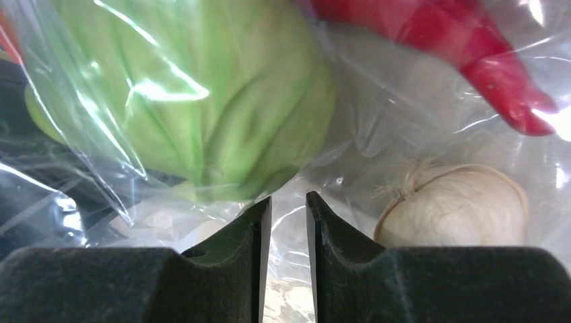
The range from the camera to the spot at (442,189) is 11.3 centimetres.
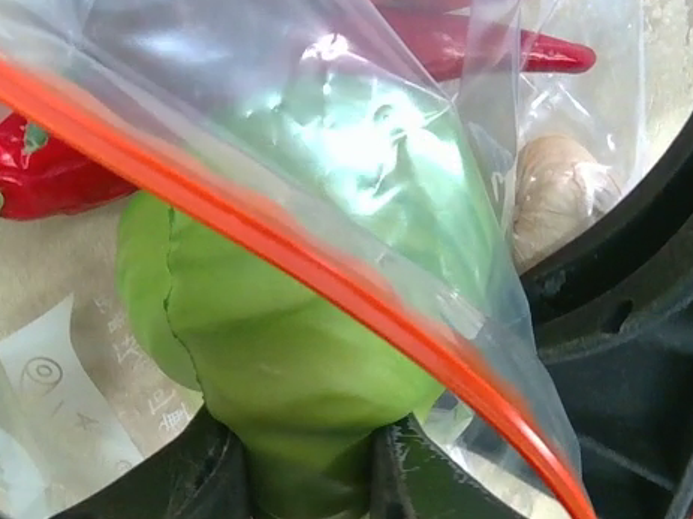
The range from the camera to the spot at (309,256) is 9.5 centimetres.
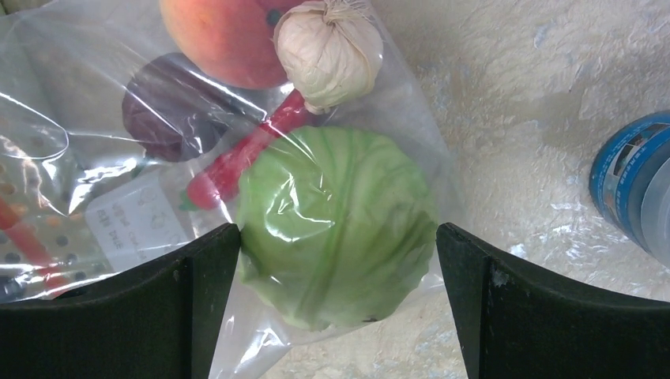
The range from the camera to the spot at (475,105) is 18.1 centimetres.
